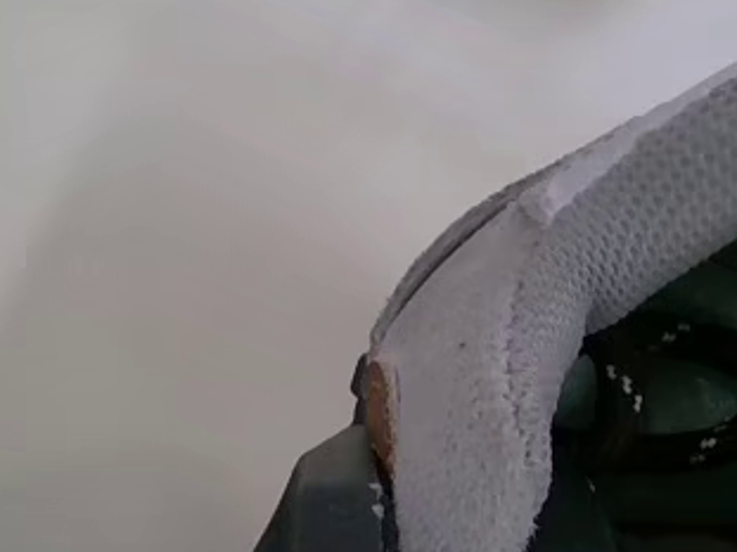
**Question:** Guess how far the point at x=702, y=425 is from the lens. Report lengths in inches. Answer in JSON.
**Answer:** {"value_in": 3.7}

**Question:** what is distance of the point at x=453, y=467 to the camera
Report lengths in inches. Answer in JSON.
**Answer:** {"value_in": 2.6}

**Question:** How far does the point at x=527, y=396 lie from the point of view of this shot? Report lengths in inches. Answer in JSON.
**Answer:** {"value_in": 2.7}

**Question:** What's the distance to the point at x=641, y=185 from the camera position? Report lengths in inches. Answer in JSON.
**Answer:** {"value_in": 3.0}

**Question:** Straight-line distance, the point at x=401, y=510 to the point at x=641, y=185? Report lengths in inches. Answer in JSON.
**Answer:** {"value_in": 1.2}

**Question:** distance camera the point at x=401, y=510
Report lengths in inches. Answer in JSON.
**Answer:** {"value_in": 2.7}

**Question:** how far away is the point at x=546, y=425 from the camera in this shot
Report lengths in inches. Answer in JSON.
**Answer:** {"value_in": 2.7}

